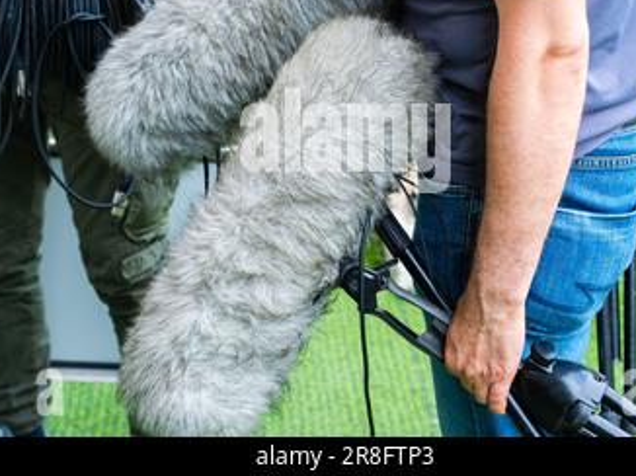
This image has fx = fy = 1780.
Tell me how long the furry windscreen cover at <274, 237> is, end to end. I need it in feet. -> 2 ft
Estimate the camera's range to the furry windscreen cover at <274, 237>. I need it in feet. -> 7 ft
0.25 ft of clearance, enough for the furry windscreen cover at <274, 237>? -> No
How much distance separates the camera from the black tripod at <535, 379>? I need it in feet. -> 8 ft
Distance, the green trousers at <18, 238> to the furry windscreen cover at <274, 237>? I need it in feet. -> 4 ft
